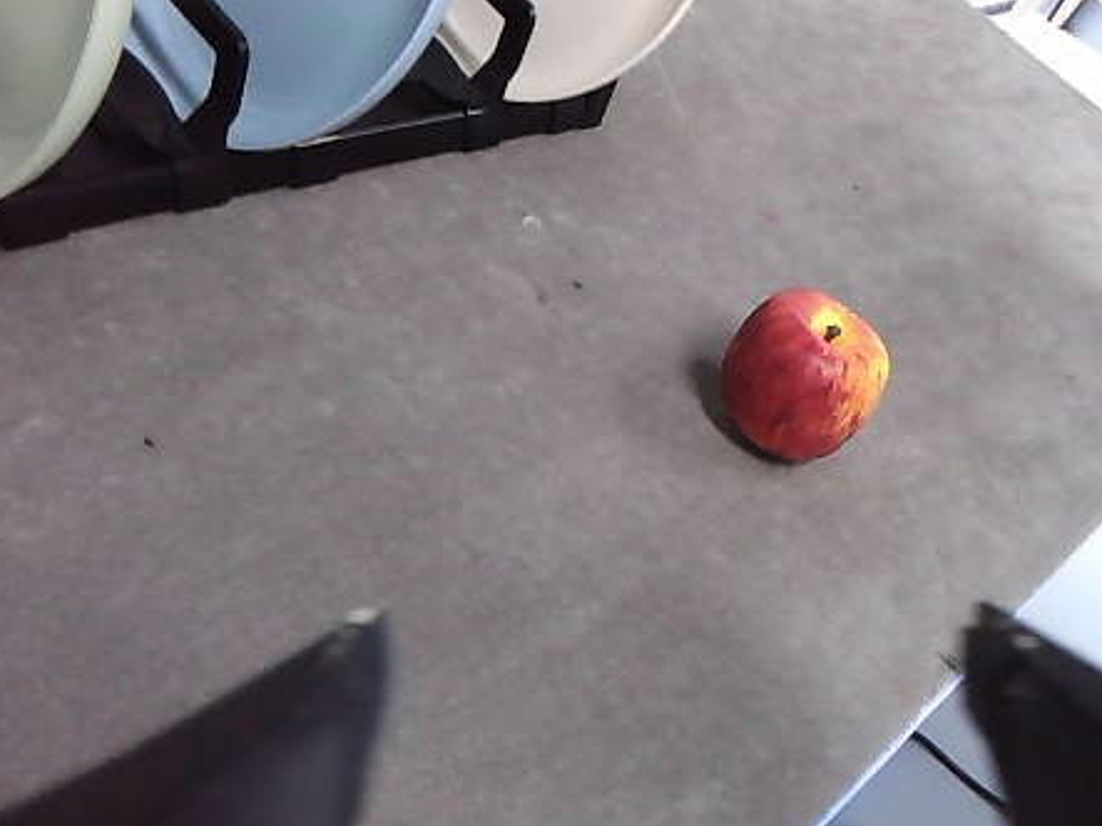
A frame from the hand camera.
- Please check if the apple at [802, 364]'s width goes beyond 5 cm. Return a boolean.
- true
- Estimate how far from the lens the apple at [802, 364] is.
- 48.6 cm
